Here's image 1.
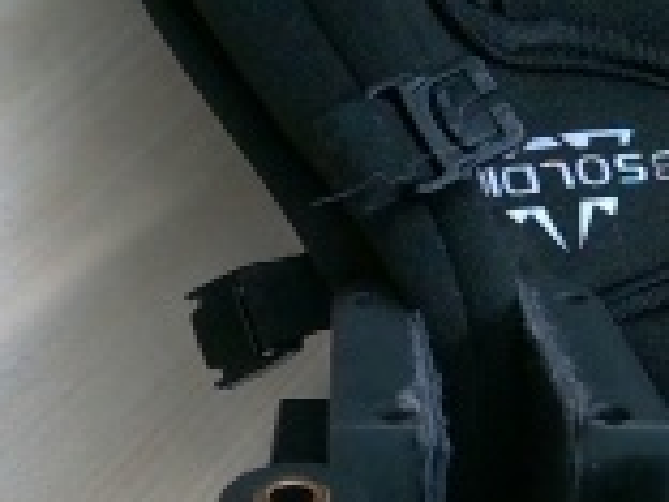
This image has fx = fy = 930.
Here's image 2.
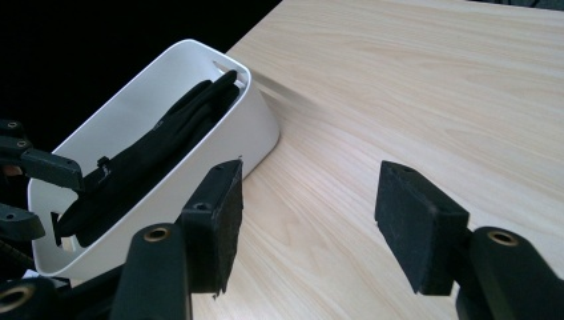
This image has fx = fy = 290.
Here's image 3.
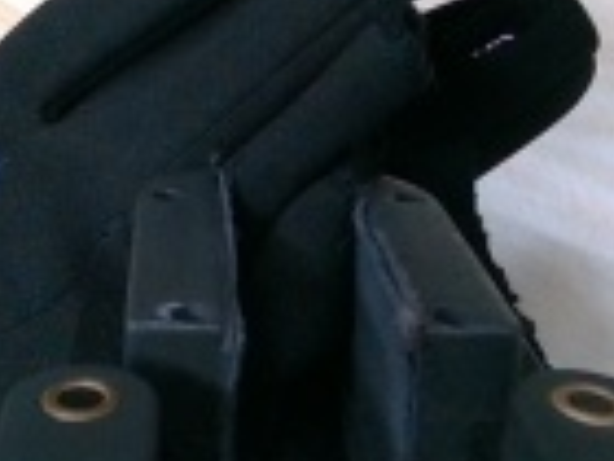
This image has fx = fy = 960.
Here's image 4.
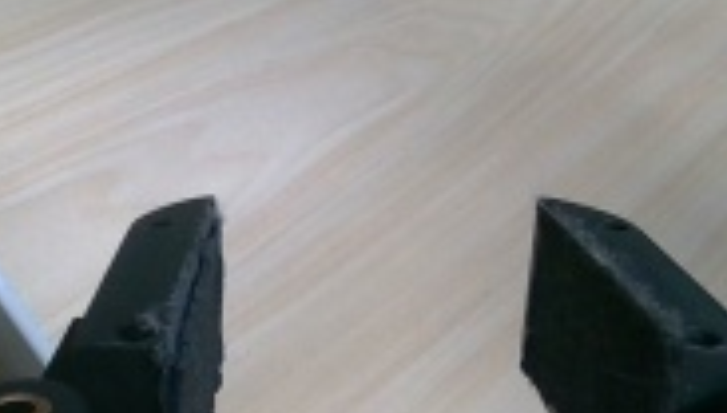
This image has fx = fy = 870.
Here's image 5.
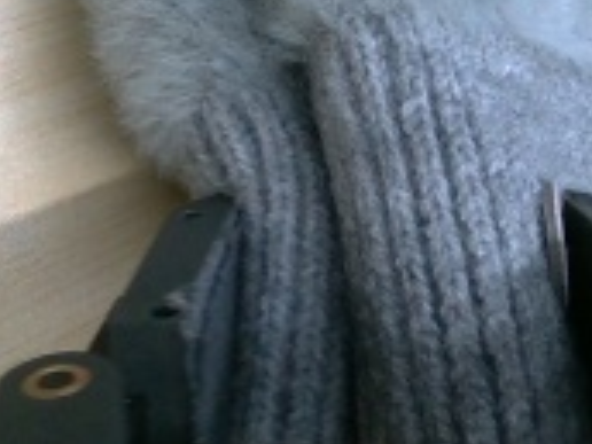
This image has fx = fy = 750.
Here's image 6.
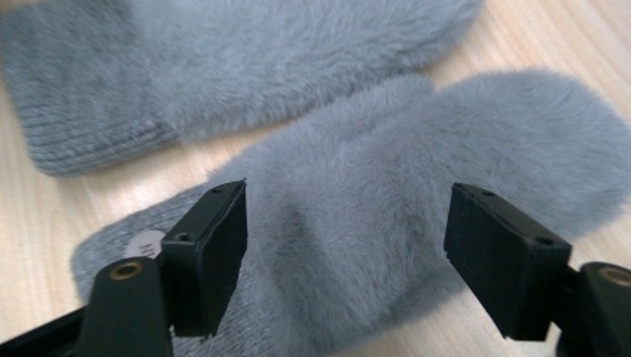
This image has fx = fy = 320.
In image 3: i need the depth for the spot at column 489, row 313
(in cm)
7.6
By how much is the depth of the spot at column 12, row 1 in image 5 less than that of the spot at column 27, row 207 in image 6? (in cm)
3.4
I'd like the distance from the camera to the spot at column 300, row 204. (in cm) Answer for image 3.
9.7
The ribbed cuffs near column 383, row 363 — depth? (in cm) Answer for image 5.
8.5
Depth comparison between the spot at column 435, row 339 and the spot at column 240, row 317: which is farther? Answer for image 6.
spot at column 435, row 339
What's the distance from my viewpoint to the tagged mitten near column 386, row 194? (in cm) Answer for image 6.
12.5
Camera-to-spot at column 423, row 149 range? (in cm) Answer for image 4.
33.6
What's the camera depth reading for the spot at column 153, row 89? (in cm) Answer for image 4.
30.5
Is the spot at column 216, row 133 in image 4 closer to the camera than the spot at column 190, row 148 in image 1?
nope
